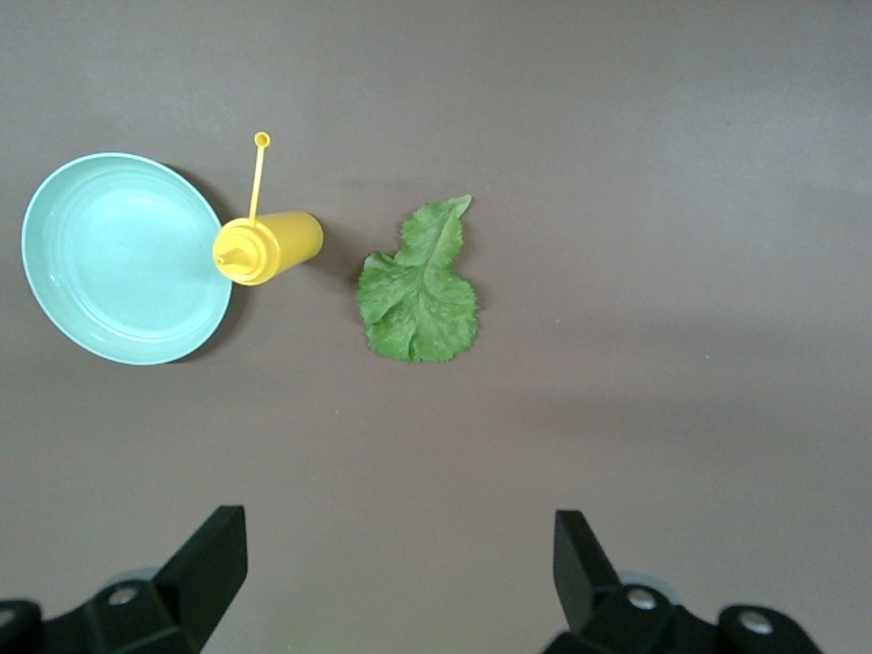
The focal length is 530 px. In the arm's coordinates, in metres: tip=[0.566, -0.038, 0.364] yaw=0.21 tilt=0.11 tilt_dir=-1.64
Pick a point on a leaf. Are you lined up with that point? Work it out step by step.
Leaf: pixel (418, 307)
Spot straight below the gripper: (435, 310)
Gap right in the picture ≈ -0.016 m
Gap up in the picture ≈ 0.003 m
Picture right, in the arm's axes = (cos(yaw), sin(yaw)) = (cos(0.21), sin(0.21)) = (0.978, 0.208)
Picture up, in the arm's axes = (-sin(yaw), cos(yaw)) = (-0.208, 0.978)
Move = gap right × picture right + gap up × picture up = -0.016 × (0.978, 0.208) + 0.003 × (-0.208, 0.978) = (-0.016, 0.000) m
New position = tip + move = (0.566, -0.038) + (-0.016, 0.000) = (0.550, -0.038) m
Distance to move = √((-0.016)² + 0.000²) = 0.016 m
Lined up (within 0.02 m)? 0.016 < 0.02, so yes
